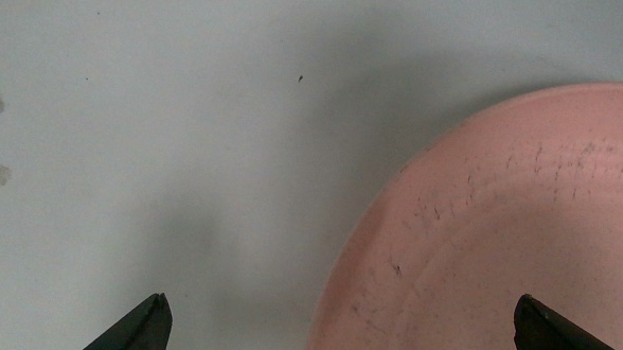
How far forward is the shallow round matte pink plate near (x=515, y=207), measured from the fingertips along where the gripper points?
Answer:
The shallow round matte pink plate near (x=515, y=207) is 59 mm ahead.
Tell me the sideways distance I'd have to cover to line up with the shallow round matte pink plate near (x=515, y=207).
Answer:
Just about 73 mm right.
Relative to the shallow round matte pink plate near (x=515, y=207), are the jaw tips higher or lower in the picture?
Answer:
The jaw tips are lower in the picture.
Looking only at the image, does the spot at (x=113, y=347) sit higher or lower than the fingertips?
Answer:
The spot at (x=113, y=347) is lower in the image.
